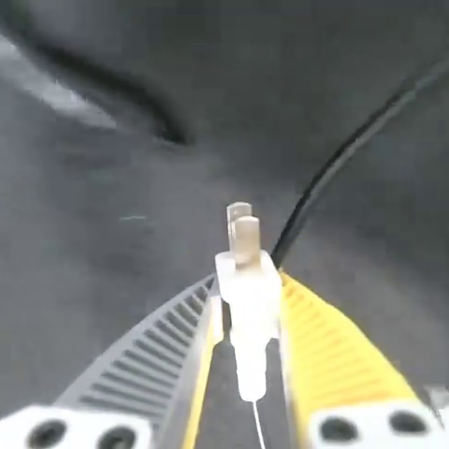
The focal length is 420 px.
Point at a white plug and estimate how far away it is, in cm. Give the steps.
Pixel: (250, 281)
Edge pixels: (231, 305), (281, 295)
Span in the image = √((281 − 231)² + (305 − 295)²) = 51 px
Physical span ≈ 1.4 cm
Distance = focal length × physical span ÷ span in the image = 420 × 1.4 ÷ 51 = 11.5 cm
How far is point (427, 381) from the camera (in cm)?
19.5
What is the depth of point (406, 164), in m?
0.151
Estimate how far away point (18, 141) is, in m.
0.148
